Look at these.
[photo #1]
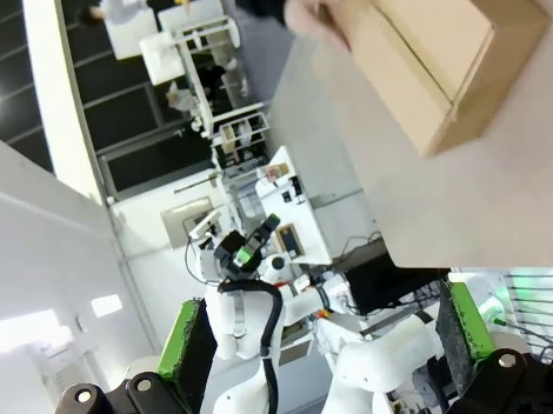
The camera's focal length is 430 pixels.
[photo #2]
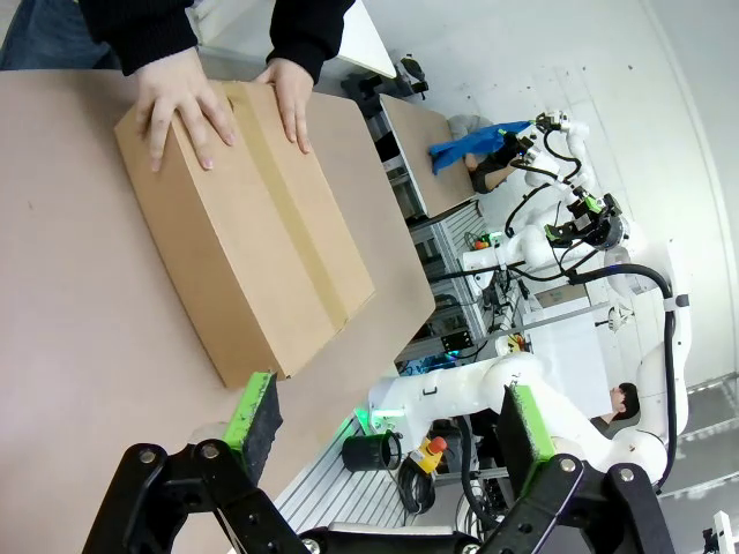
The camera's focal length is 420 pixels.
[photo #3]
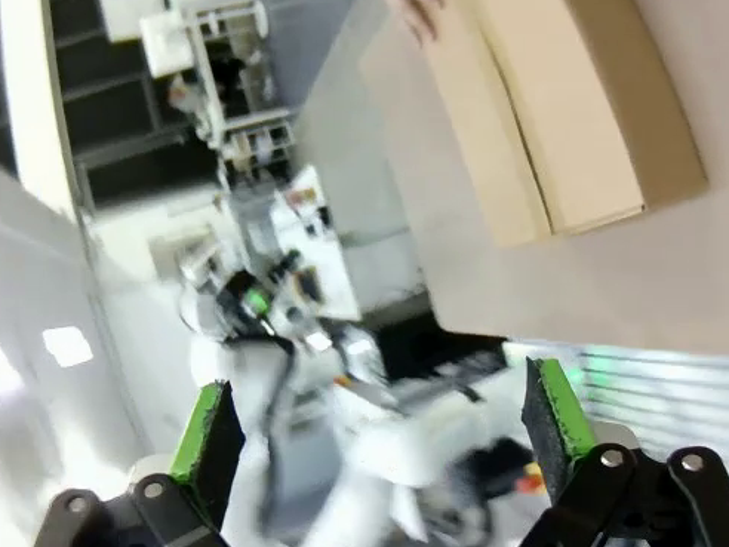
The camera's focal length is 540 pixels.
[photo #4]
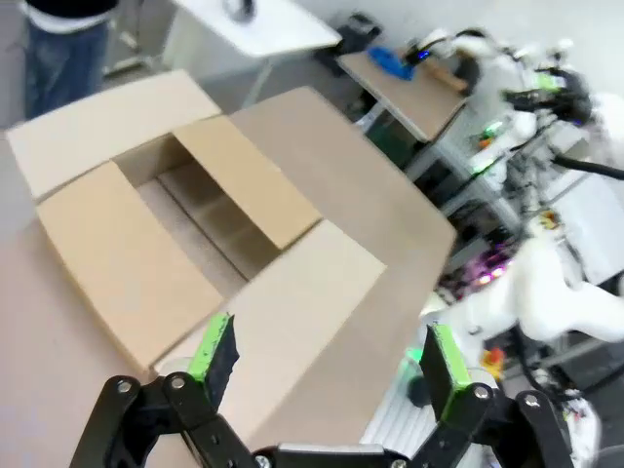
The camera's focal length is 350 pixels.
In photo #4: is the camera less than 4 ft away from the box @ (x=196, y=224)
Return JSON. {"value": true}
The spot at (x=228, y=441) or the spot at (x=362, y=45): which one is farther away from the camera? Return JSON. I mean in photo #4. {"value": "spot at (x=362, y=45)"}
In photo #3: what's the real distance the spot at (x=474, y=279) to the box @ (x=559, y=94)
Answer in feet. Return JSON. {"value_ft": 1.7}
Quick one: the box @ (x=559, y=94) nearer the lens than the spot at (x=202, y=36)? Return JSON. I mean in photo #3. {"value": true}
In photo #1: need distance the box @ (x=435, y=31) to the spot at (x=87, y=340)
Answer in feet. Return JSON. {"value_ft": 11.1}
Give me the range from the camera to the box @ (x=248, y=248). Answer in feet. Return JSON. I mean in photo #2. {"value_ft": 1.4}
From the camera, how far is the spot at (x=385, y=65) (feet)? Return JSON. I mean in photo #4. {"value_ft": 5.5}
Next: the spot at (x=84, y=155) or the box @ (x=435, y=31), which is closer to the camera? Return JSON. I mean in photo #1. {"value": "box @ (x=435, y=31)"}
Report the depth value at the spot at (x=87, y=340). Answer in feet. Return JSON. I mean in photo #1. {"value_ft": 10.2}
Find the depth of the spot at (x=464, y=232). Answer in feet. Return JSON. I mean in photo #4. {"value_ft": 6.6}
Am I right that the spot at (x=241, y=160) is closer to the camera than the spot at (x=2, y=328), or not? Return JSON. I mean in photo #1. {"value": false}
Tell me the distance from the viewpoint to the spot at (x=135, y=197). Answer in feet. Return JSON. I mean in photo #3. {"value_ft": 17.3}
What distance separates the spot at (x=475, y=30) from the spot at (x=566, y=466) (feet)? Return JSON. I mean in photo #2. {"value_ft": 10.9}
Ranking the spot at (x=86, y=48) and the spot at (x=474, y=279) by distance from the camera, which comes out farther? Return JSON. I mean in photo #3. {"value": "spot at (x=86, y=48)"}
